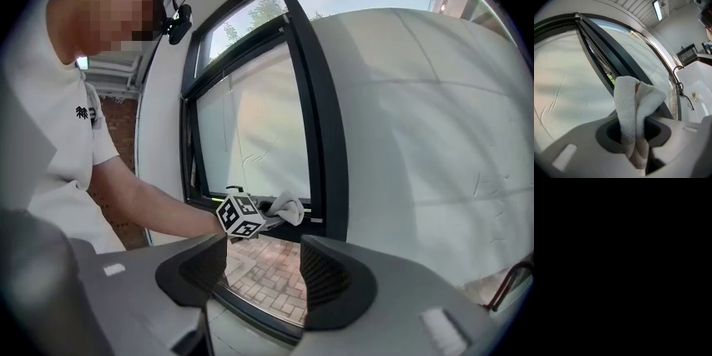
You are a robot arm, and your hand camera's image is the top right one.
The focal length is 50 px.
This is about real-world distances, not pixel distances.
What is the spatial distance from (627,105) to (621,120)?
0.092ft

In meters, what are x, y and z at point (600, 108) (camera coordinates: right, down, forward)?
(-0.090, 0.077, 0.201)

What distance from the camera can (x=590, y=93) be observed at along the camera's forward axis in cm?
19.6

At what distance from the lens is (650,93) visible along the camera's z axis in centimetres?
8.9

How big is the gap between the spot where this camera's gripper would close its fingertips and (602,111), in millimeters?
145

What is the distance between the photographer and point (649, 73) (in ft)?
1.460

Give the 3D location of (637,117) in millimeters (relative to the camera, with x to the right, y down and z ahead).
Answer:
(22, 48, 78)

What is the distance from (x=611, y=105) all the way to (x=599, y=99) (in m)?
0.058

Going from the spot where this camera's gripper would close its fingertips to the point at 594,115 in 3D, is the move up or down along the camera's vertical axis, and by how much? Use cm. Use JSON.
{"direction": "down", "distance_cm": 4.8}

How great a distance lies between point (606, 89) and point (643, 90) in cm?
18.3

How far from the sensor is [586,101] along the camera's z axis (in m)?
0.179

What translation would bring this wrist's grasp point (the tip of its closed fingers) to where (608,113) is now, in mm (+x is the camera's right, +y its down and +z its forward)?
(-83, 52, 101)

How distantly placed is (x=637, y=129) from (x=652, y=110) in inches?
1.70

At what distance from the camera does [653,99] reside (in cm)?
8.3

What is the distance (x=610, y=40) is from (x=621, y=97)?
21.6 cm

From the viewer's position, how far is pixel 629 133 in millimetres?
74

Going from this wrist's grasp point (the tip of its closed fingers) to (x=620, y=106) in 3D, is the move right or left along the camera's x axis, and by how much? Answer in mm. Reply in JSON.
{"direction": "left", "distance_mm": 25}

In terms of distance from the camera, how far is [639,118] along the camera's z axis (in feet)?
0.254

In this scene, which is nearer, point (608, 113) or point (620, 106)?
point (620, 106)

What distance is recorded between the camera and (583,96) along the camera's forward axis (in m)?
0.179

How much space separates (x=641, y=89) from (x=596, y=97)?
18.2 cm

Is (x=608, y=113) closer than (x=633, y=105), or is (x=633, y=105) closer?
(x=633, y=105)

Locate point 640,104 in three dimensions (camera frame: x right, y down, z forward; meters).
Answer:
(0.029, 0.027, 0.085)

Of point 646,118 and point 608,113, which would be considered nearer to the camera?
point 646,118

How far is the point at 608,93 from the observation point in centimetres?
23.8
